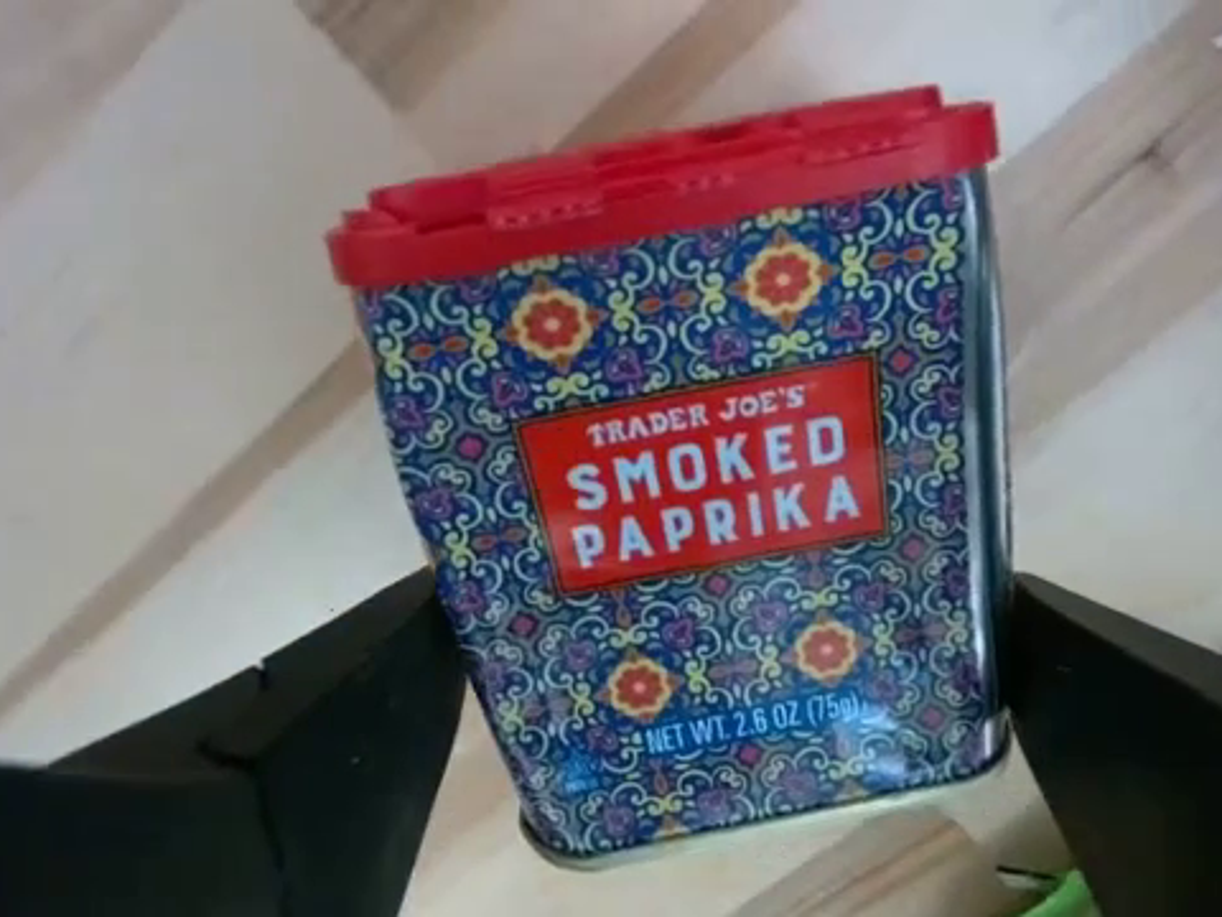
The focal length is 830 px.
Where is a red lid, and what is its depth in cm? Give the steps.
Pixel: (663, 182)
Endpoints: (332, 250), (991, 115)
Apparent span = √((991 - 332)² + (250 - 115)²) = 673 px
Physical span ≈ 6.3 cm
Depth = focal length × physical span / apparent span = 830 × 6.3 / 673 = 7.8 cm
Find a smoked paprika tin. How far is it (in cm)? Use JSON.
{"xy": [678, 314], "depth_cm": 7.9}
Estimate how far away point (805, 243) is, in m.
0.077
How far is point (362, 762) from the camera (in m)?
0.075
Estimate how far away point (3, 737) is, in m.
0.146
